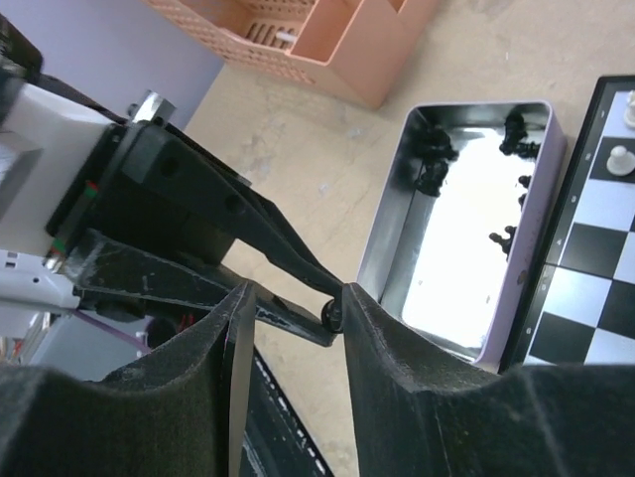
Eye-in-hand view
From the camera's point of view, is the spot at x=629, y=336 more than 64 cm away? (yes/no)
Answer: no
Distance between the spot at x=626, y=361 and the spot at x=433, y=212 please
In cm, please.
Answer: 17.7
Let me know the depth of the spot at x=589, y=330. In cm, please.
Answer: 27.6
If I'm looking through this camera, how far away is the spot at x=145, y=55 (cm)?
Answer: 63.2
